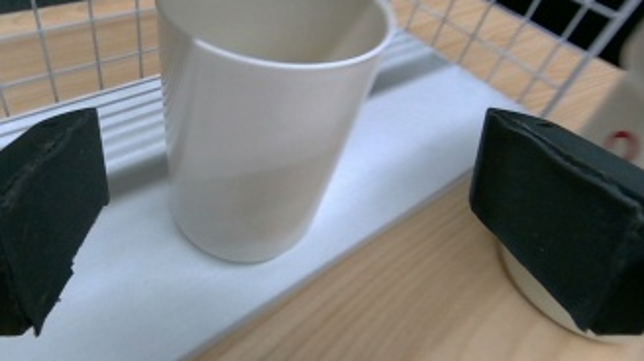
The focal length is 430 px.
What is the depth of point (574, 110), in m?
0.326
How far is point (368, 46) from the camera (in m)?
0.136
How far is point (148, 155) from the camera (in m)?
0.211
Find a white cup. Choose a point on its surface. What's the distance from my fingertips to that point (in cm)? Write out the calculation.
Where the fingertips would meet: pixel (297, 147), depth ≈ 11.2 cm
White cup: pixel (266, 110), depth ≈ 11.1 cm
Forward = object depth − fingertip depth = 11.1 − 11.2 = -0.1 cm
Right of the fingertips ≈ -0.8 cm
Down from the fingertips ≈ -0.9 cm
Straight-line distance = √(forward² + right² + down²) = √((-0.1)² + (-0.8)² + (-0.9)²) = 1.2 cm
